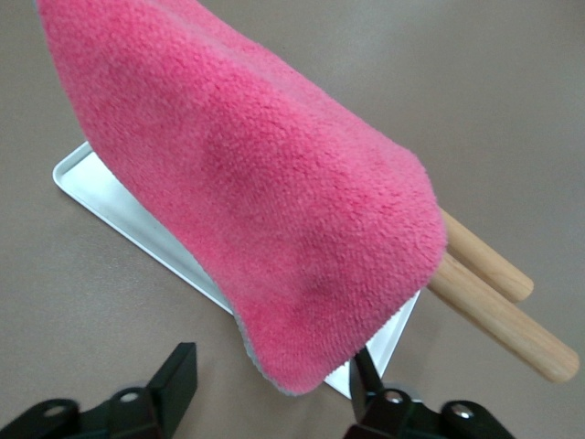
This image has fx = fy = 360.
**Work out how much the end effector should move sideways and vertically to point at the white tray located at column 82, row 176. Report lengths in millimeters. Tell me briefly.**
Roughly 123 mm to the left and 87 mm up.

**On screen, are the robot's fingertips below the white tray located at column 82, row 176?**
Yes.

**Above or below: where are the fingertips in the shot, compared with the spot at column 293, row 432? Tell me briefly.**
The fingertips appear above the spot at column 293, row 432 in the shot.

